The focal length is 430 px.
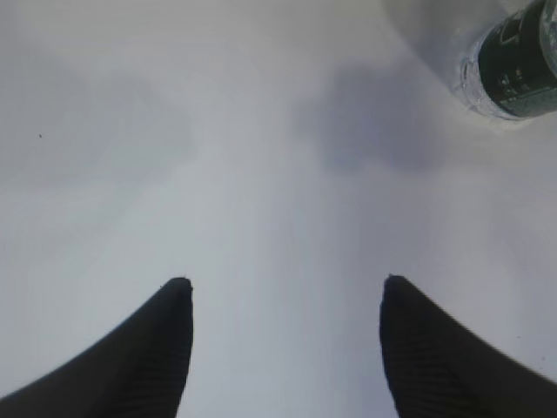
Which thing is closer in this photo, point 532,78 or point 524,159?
point 532,78

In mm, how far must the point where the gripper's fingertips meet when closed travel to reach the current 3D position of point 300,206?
150

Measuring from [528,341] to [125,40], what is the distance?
31.7 cm

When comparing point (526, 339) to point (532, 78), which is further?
point (526, 339)

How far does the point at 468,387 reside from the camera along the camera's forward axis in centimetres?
6.9

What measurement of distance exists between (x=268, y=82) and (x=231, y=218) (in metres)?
0.087

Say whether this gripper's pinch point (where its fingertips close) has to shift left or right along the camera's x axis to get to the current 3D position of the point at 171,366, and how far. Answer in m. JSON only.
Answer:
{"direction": "left", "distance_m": 0.027}

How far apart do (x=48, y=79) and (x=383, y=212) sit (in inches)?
8.60

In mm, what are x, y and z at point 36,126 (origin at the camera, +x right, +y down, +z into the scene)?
(-143, -40, 256)

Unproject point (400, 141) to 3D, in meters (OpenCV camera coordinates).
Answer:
(0.077, -0.034, 0.271)

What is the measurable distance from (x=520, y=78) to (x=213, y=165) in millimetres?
172

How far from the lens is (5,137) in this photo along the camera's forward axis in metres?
0.255

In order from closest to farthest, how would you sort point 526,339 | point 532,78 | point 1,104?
point 532,78
point 1,104
point 526,339

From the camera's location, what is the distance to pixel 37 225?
0.259m

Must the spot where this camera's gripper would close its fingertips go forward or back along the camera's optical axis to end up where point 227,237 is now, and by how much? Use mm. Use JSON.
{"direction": "forward", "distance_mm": 145}

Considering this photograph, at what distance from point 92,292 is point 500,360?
241 millimetres

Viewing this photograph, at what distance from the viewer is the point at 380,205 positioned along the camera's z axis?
0.271 meters

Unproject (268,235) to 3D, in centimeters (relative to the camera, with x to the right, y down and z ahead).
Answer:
(-0.6, 2.6, 26.7)

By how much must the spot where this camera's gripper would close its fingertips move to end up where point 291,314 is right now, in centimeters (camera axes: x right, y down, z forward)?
(0.6, 4.4, 15.0)

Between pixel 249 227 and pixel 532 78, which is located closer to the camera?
pixel 532 78

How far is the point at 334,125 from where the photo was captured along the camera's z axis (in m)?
0.268

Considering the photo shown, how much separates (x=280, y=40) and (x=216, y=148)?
7.7cm

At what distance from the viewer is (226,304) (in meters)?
0.267

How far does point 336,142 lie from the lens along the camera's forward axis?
268mm

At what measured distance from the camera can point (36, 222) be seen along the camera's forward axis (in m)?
0.258

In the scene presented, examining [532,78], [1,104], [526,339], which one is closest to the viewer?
[532,78]

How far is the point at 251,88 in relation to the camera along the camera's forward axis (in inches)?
10.36
